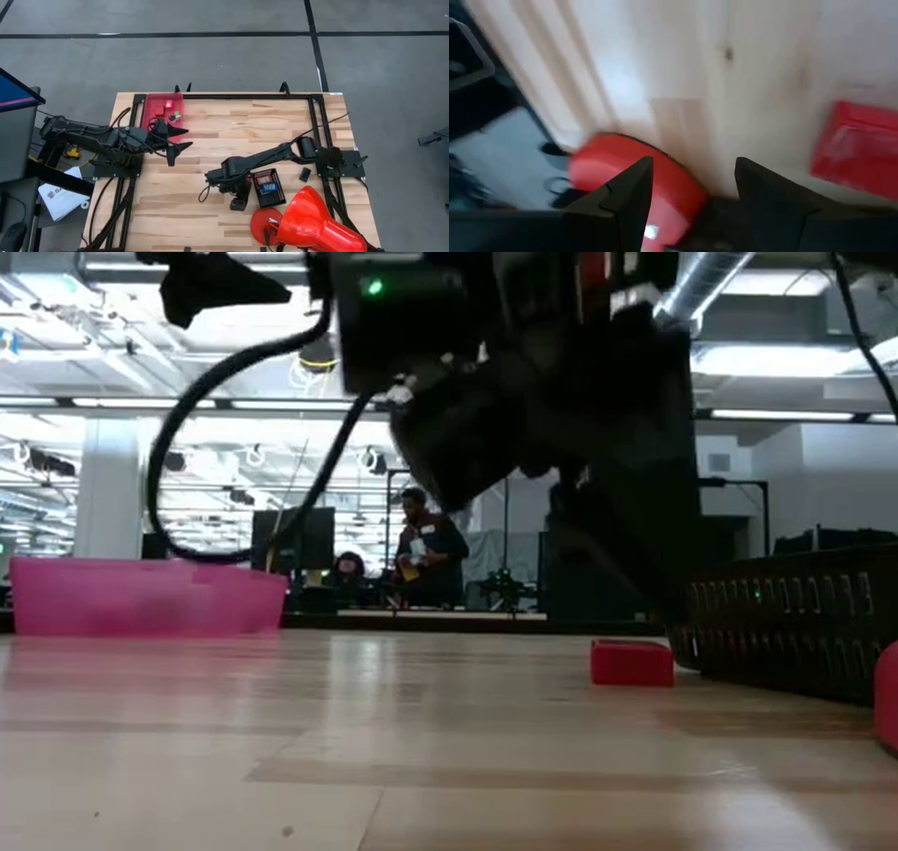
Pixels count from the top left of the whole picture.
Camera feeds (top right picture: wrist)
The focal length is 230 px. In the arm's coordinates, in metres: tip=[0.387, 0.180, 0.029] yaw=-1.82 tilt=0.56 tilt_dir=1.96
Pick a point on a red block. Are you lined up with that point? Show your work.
Red block: pixel (860, 151)
Spot straight below the gripper: (720, 121)
Error right in the picture: about 0.063 m
Error up in the picture: about 0.016 m, after correcting for the viewing angle (in raw pixels, the point is below the landing spot)
Picture right, in the arm's axes = (cos(yaw), sin(yaw)) = (cos(-1.82), sin(-1.82)) = (-0.247, -0.969)
Picture up, in the arm's axes = (-sin(yaw), cos(yaw)) = (0.969, -0.247)
Move = error right * picture right + error up * picture up = 0.063 * (-0.247, -0.969) + 0.016 * (0.969, -0.247) = (0.000, -0.065) m
New position = tip + move = (0.387, 0.180) + (0.000, -0.065) = (0.387, 0.115) m
Distance to move = sqrt(0.000^2 + (-0.065)^2) = 0.065 m
Lined up (within 0.02 m)? 0.065 >= 0.02, so no
